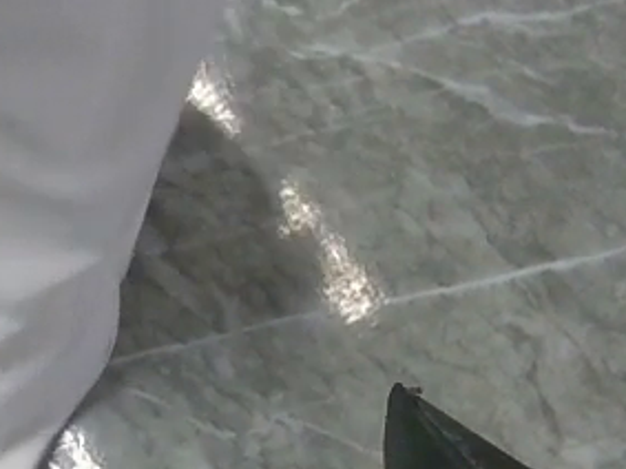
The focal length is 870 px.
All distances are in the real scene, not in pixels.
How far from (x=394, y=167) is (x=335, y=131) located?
0.093 feet

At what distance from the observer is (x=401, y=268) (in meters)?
0.341

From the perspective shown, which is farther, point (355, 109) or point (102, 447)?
point (355, 109)

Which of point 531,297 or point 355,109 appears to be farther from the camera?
point 355,109

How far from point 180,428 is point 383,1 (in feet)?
0.637

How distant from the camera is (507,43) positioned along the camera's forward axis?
367mm

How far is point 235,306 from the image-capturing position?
0.341 m

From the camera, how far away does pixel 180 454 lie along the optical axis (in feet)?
1.064

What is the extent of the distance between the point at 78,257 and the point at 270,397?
4.00 inches

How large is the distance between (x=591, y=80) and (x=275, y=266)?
5.60 inches

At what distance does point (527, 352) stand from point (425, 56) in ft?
0.413

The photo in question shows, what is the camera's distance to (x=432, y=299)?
33.7 cm

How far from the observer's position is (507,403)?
32.3 cm

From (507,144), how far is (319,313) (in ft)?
0.322

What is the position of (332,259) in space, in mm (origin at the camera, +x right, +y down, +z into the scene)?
(7, 10, 344)

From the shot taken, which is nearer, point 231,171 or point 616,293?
point 616,293

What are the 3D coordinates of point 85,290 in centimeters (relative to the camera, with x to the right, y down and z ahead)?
(-7.5, 1.8, 27.8)

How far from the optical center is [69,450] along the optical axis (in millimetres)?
327

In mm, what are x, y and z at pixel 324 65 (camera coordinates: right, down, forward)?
(3, -69, 369)

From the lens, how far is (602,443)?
12.49 inches

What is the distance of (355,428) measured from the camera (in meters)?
0.324
